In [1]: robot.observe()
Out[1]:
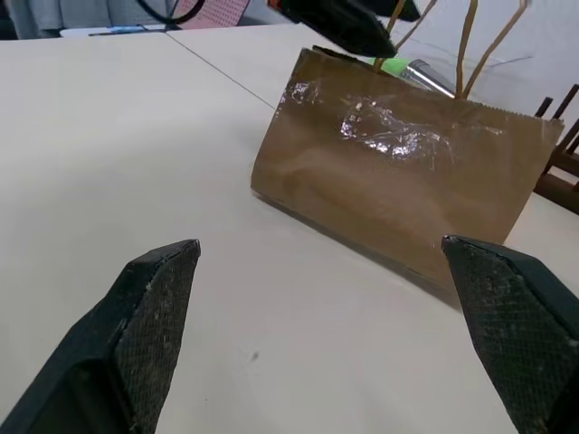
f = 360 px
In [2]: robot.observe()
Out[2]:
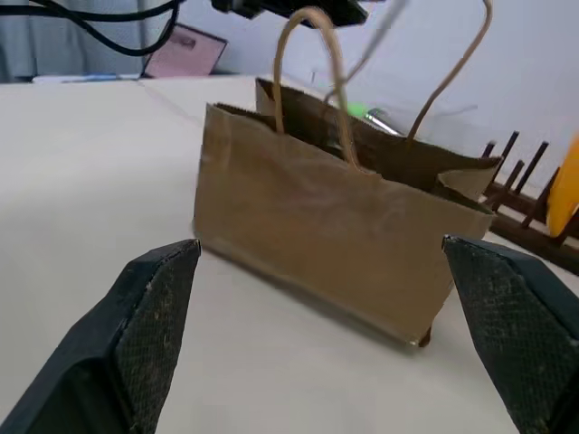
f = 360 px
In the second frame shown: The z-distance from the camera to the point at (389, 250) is 23.1 centimetres.
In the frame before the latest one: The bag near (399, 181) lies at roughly 26.5 centimetres from the camera.
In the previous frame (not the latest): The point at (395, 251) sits 26.4 centimetres from the camera.
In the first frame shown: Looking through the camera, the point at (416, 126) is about 26.3 centimetres away.
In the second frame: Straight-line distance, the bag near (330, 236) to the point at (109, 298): 19.0 centimetres.
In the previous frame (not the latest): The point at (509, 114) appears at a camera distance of 24.2 centimetres.
